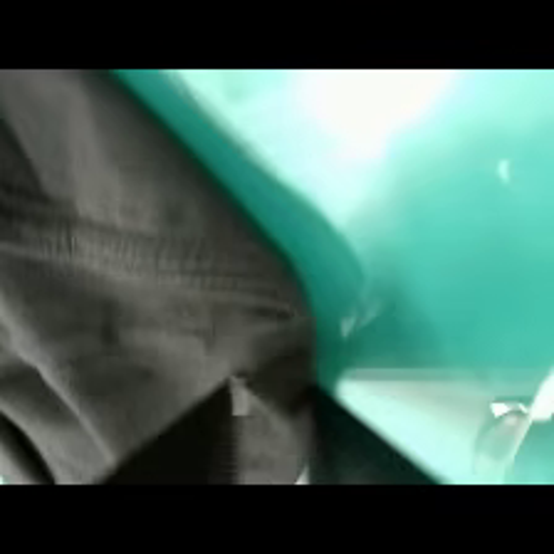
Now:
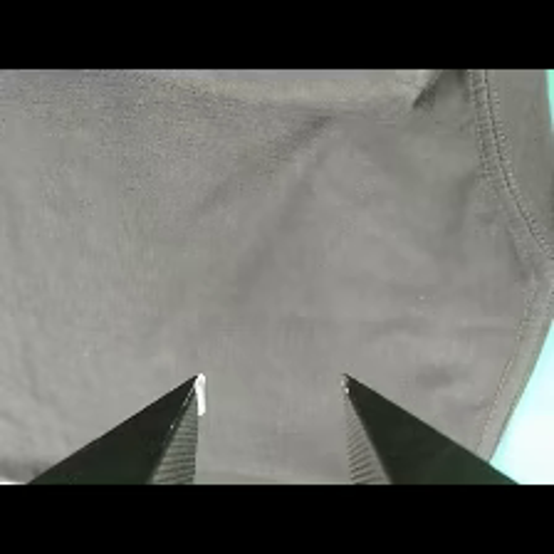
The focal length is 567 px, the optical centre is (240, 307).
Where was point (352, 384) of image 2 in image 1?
on the gripper
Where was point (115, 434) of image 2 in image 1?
on the gripper
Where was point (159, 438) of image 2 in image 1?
on the gripper
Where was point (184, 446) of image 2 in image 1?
on the gripper
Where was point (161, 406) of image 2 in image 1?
on the gripper
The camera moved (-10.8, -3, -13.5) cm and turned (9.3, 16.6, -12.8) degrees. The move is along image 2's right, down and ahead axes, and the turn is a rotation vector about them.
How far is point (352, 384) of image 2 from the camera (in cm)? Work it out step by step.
Same point in image 1: it moves with the camera, so can't triangulate
Depth ≈ 15.6 cm
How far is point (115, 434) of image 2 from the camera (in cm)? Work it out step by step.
Same point in image 1: it moves with the camera, so can't triangulate
Depth ≈ 12.7 cm
